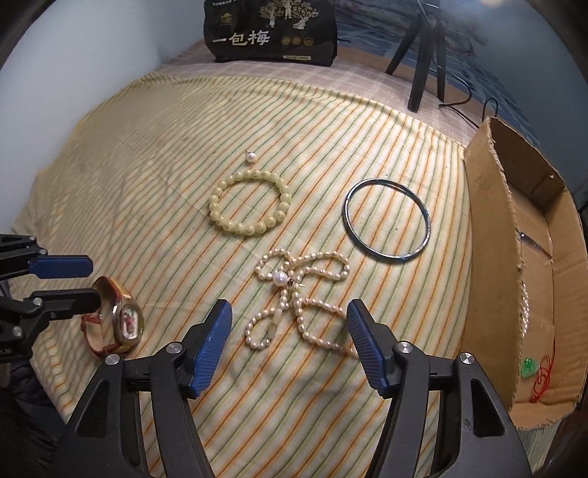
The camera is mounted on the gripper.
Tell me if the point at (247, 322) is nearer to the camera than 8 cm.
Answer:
No
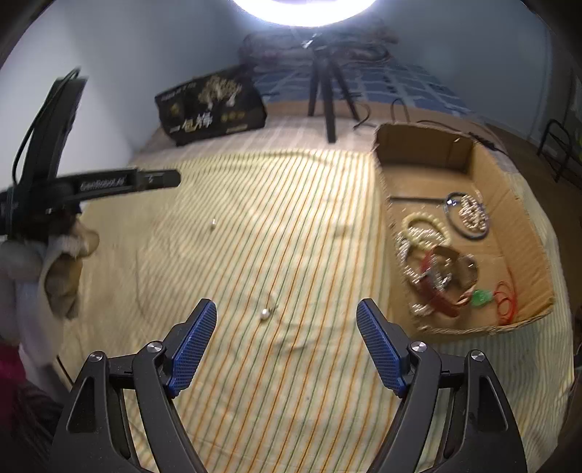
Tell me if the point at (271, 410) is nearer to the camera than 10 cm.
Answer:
No
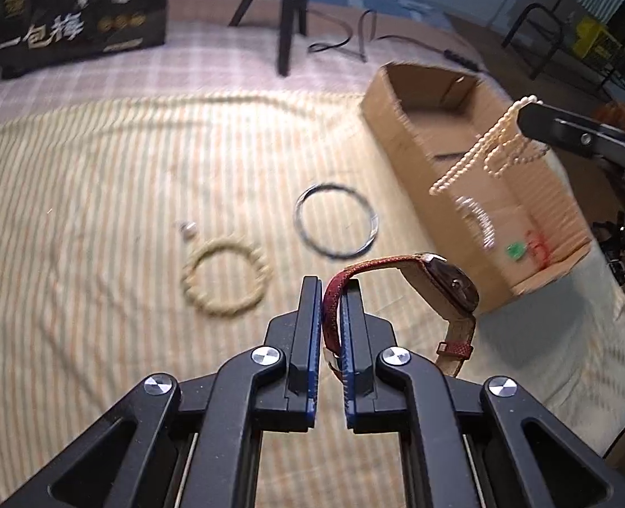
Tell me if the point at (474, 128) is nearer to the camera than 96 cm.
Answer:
Yes
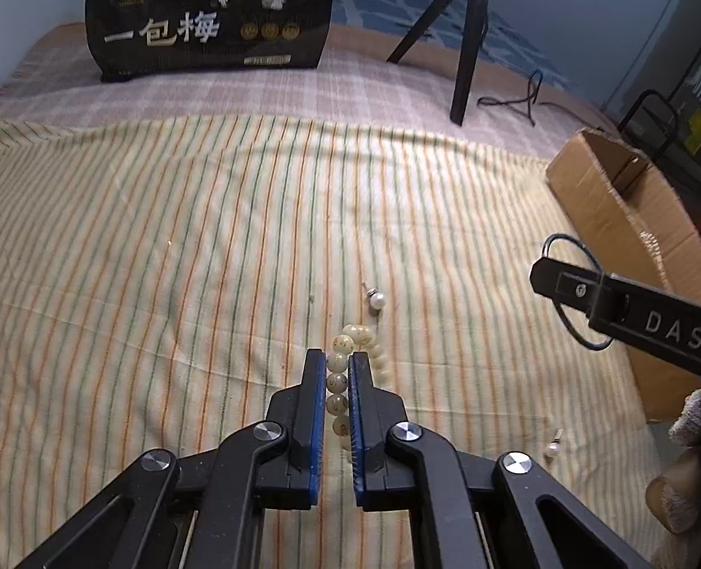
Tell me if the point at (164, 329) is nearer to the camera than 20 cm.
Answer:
Yes
